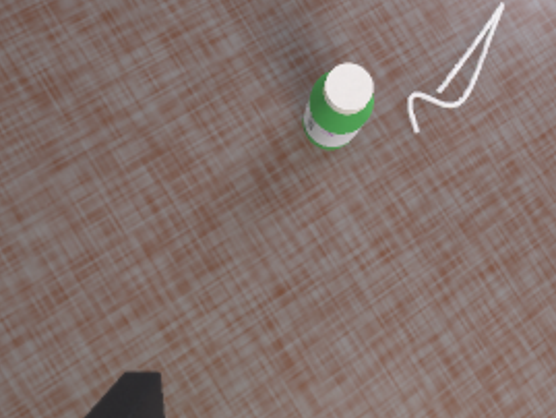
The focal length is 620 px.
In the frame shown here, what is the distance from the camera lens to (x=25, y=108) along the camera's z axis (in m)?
0.494

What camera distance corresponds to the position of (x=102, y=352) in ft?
1.590

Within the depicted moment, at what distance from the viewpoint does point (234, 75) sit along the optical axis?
498mm

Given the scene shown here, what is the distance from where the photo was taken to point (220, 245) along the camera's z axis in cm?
49.0

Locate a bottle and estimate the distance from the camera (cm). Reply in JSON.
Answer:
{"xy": [337, 106], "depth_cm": 37.9}

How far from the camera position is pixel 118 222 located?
49.0 centimetres
